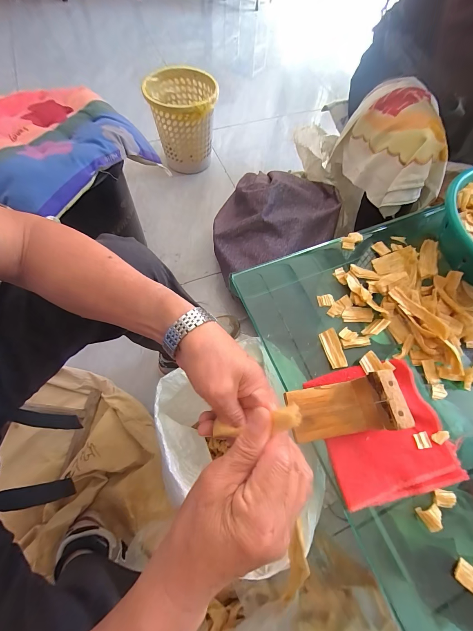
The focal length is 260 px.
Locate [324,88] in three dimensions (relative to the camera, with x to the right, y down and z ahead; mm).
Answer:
(565, -1459, 1696)

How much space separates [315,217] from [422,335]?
1.605 feet

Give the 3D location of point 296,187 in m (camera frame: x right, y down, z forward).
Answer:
(0.173, -0.371, 0.766)

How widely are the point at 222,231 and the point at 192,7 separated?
1635 mm

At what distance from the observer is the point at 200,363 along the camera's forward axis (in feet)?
0.769

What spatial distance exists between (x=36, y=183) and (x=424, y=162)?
81.0cm

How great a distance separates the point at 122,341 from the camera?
815mm

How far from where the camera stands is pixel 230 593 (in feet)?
1.814

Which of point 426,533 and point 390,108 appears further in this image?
point 390,108

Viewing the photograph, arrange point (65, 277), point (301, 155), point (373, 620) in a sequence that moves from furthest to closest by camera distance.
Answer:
point (301, 155) → point (373, 620) → point (65, 277)

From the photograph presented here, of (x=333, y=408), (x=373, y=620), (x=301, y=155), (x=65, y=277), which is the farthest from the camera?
(x=301, y=155)

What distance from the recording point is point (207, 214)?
1.091 metres

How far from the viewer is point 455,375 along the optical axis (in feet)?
1.198

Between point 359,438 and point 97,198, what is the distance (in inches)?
30.29

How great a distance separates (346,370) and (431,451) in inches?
5.13

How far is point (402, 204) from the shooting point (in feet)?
2.211

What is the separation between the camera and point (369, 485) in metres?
0.305

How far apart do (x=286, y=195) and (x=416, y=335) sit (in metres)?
0.525

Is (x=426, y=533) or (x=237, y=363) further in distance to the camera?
(x=426, y=533)

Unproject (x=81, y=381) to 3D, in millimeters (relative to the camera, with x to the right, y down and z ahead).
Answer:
(-432, 185, 736)

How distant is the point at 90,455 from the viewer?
605 millimetres

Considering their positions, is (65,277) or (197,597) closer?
(197,597)

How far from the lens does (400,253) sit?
453 mm
